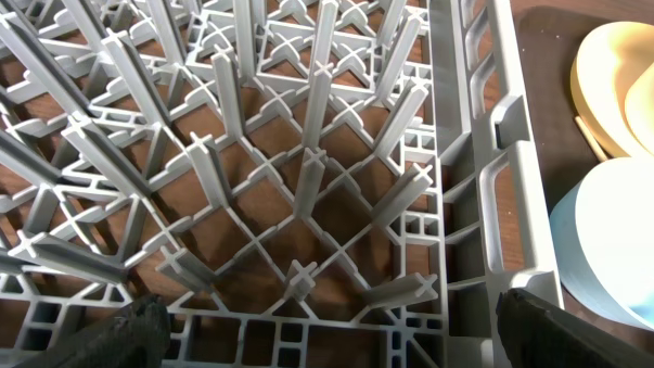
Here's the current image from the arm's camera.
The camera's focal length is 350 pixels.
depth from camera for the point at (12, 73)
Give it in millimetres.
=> I'd estimate 266 mm.
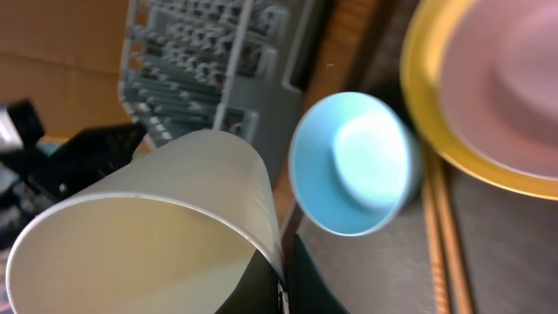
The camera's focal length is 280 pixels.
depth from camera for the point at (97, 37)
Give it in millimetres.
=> I'd estimate 736 mm.
